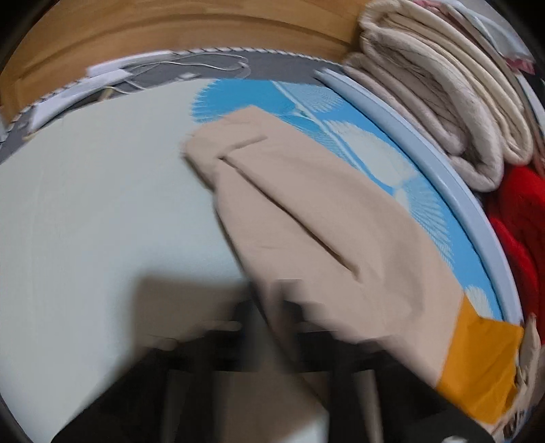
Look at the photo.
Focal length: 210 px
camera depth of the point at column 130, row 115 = 15.9 centimeters.
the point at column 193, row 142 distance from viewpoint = 14.5 centimeters.
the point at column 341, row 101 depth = 31.3 centimeters.
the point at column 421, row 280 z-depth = 13.7 centimeters.
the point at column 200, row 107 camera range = 18.6 centimeters.
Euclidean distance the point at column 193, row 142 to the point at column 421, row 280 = 21.5 centimeters.
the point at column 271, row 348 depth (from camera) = 9.9 centimeters.
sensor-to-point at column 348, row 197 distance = 15.1 centimeters.
